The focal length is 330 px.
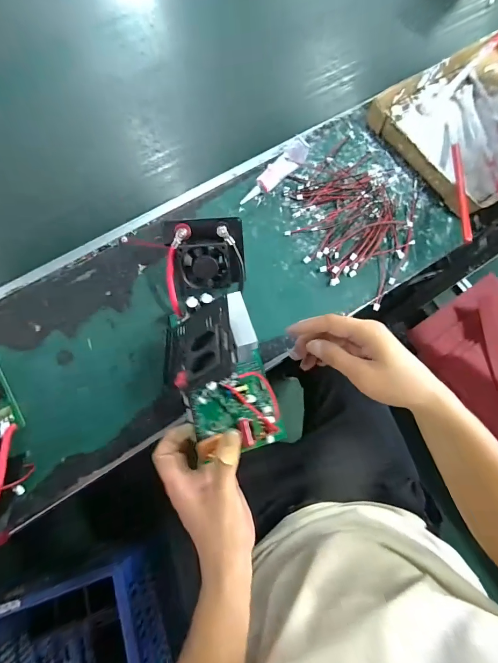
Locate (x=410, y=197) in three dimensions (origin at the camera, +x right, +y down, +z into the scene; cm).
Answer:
(24.2, -20.2, 47.4)

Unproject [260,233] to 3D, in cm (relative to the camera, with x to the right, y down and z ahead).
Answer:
(1.7, -14.3, 46.6)

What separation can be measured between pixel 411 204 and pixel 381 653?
503 mm

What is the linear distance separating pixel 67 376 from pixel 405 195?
0.537 m

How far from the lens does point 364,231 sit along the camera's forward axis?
457mm

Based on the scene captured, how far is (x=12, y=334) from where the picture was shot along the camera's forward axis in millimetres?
431

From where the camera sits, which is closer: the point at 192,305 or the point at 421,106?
the point at 192,305

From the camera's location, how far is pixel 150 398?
1.353ft

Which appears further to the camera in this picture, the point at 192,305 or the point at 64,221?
the point at 64,221

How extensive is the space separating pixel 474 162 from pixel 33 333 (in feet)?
2.218

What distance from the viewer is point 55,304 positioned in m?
0.444

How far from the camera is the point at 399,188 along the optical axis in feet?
1.572

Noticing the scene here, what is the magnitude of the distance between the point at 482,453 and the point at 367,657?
187 mm

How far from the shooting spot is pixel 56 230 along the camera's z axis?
739 mm

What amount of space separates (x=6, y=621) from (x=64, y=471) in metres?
0.866

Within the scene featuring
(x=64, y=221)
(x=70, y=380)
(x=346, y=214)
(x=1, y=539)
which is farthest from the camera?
(x=64, y=221)

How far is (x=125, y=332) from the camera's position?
17.16 inches

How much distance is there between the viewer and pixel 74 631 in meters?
0.980

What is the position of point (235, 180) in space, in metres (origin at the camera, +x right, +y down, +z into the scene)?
(-0.021, -0.228, 0.477)

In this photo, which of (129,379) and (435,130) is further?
(435,130)

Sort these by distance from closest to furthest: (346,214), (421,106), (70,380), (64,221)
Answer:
(70,380), (346,214), (421,106), (64,221)

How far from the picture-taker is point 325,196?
47.0cm

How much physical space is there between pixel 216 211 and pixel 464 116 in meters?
0.439
